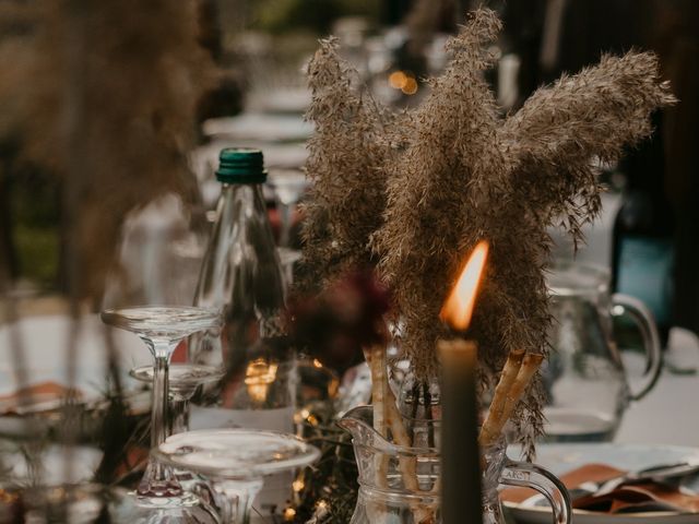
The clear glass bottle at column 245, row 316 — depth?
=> About 1.44 metres.
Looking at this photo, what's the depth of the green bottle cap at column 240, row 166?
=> Roughly 1.39 metres from the viewpoint.
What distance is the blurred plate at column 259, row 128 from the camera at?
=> Looks like 3.92 metres.
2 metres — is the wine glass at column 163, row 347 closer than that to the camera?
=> Yes.
